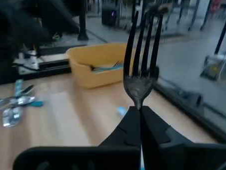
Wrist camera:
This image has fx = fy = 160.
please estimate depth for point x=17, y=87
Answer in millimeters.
I'd say 441 millimeters.

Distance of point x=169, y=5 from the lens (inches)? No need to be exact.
The camera is 176 inches from point x=169, y=5.

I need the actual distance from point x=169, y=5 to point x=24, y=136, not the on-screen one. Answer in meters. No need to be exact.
Best guess: 5.09 meters.

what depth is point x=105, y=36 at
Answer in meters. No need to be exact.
3.85 meters from the camera.

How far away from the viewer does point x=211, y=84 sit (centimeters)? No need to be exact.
It's about 219 centimeters away.

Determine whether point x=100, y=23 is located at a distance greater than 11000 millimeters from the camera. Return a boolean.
false

